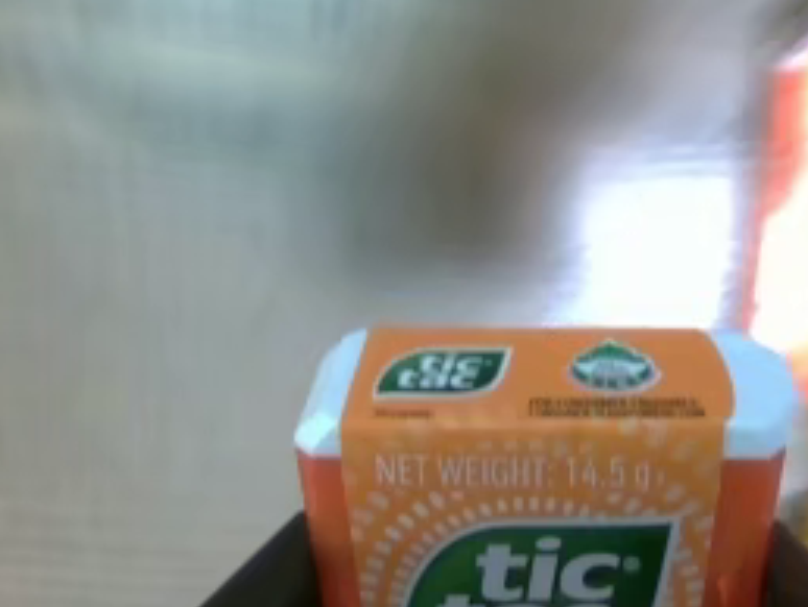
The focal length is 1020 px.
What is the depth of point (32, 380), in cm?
18.2
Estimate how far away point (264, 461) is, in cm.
18.9
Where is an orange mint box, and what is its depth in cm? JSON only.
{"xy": [537, 464], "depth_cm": 6.9}
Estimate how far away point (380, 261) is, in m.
0.178
